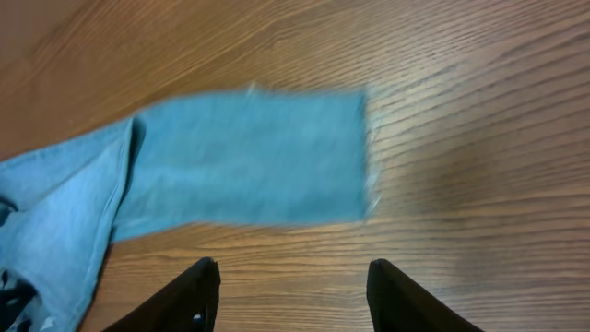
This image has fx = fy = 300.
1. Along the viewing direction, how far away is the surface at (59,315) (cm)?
54.3
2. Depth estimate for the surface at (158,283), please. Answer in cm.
44.0
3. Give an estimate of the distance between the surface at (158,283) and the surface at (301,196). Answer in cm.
27.8
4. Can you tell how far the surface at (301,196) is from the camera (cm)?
32.4
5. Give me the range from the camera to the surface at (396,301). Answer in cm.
7.1
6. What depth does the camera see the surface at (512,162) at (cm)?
24.1
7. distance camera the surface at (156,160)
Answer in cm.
41.0
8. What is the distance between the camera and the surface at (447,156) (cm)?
26.1
